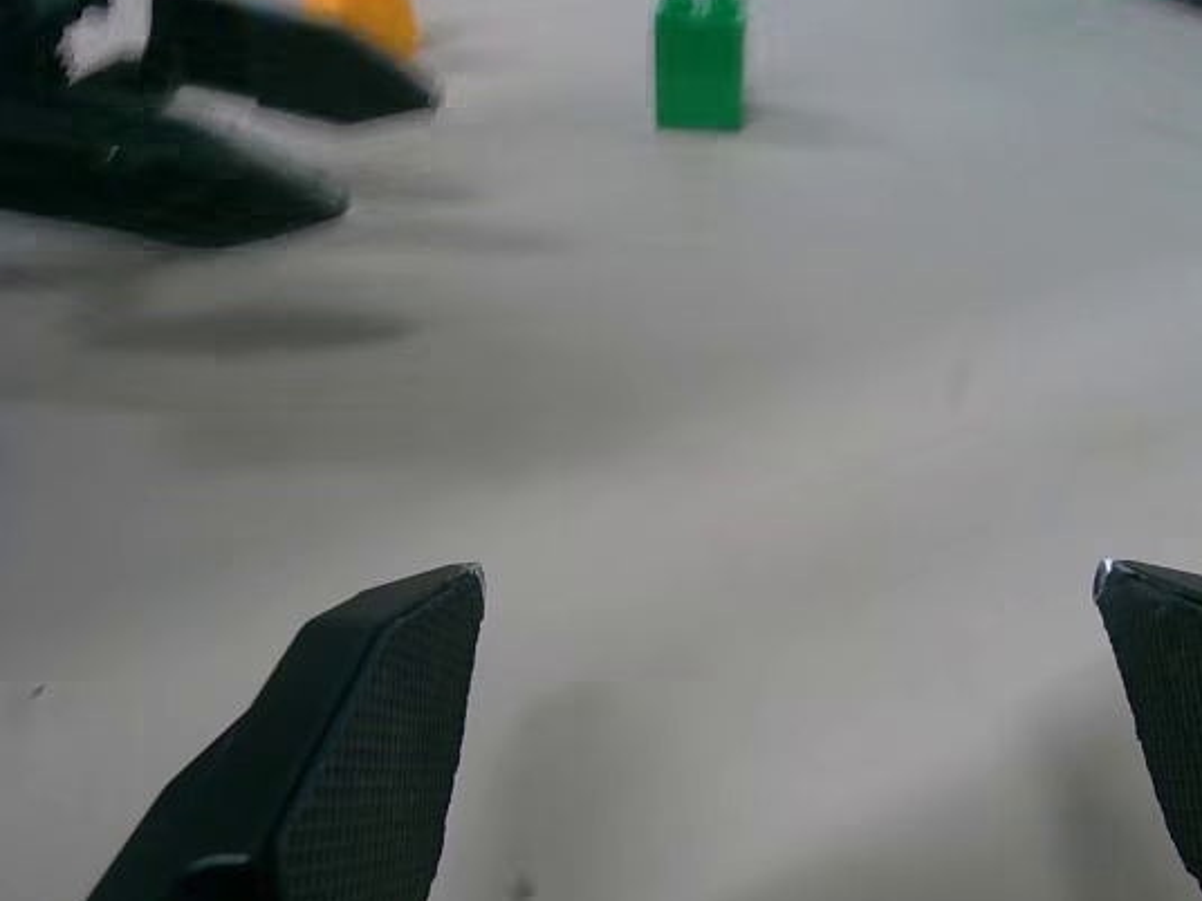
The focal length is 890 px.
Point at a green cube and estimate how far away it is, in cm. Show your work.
Position in the image: (700, 32)
Endpoints: (655, 53), (743, 53)
Apparent span = 743 - 655 = 88 px
True span ~ 2.8 cm
Depth = focal length * true span / apparent span = 890 * 2.8 / 88 = 28.3 cm
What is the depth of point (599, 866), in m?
0.11
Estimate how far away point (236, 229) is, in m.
0.17
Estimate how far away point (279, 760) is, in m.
0.06
